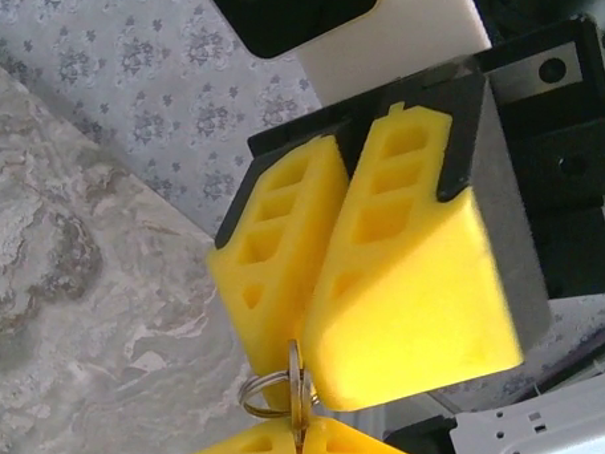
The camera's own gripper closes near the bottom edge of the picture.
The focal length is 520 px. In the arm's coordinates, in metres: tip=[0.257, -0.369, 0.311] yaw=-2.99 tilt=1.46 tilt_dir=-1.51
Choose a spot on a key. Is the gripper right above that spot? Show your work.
Key: pixel (295, 402)
Spot straight below the gripper: (297, 450)
Offset right in the picture: about -0.009 m
Offset up in the picture: about -0.002 m
Picture right, in the arm's axes = (cos(yaw), sin(yaw)) = (cos(-2.99), sin(-2.99)) = (-0.989, -0.151)
Picture up, in the arm's axes = (-sin(yaw), cos(yaw)) = (0.151, -0.989)
Move = offset right * picture right + offset up * picture up = -0.009 * (-0.989, -0.151) + (-0.002) * (0.151, -0.989) = (0.009, 0.003) m
Goal = tip + move = (0.257, -0.369) + (0.009, 0.003) = (0.266, -0.366) m
Distance to move = sqrt(0.009^2 + 0.003^2) = 0.009 m
Lined up (within 0.02 m)? 0.009 < 0.02, so yes
